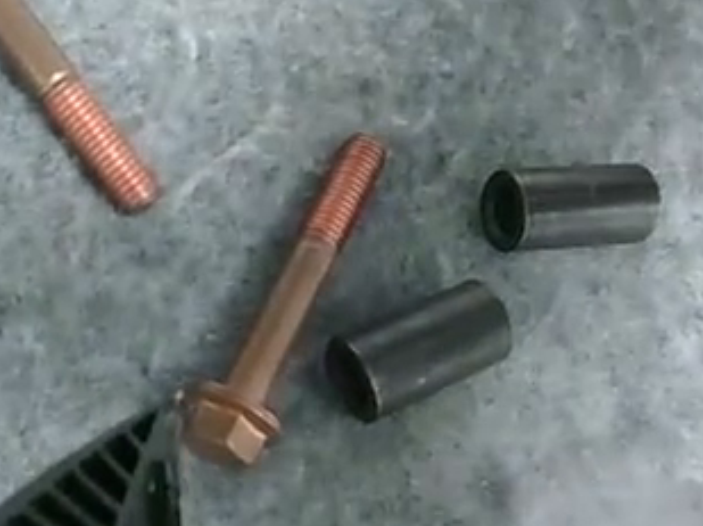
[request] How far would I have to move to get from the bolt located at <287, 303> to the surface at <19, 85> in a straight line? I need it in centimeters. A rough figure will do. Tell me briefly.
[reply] About 7 centimeters apart.
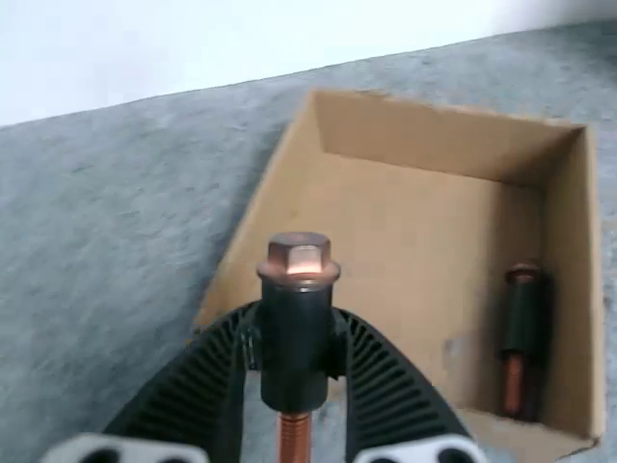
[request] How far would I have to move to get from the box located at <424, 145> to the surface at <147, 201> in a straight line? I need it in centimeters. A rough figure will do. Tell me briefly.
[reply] About 18 centimeters apart.
